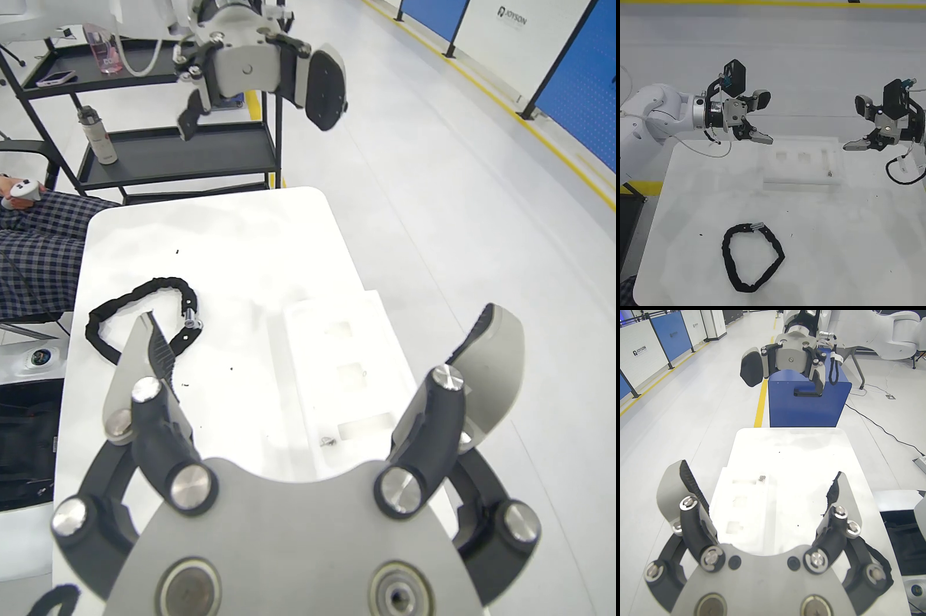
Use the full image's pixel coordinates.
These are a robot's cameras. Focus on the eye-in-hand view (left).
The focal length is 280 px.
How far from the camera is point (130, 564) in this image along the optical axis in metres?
0.05

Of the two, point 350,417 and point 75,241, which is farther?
point 75,241

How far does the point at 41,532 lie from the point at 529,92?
14.286 feet

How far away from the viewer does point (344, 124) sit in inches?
83.89

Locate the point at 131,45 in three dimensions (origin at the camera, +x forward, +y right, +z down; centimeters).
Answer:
(89.0, -64.2, -95.1)

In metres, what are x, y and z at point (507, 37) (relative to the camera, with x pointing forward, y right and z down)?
(2.523, 2.083, -2.816)

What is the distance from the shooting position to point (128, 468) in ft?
0.26

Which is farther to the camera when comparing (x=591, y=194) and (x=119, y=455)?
(x=591, y=194)

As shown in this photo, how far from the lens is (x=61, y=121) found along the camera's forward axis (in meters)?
1.93

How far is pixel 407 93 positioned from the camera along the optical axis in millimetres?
2540

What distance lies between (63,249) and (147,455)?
0.84 m

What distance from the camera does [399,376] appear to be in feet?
1.63

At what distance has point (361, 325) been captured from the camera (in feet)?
1.77

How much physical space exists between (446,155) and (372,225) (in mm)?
1082

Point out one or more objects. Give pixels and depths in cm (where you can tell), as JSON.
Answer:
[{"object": "tray", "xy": [304, 349], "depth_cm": 49.9}, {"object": "key", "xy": [329, 439], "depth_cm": 43.7}, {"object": "black shelf cart", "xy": [176, 145]}]

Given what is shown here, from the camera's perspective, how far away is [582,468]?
1.03m

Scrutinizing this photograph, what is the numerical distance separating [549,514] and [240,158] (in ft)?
5.92

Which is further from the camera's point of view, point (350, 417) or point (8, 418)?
point (8, 418)
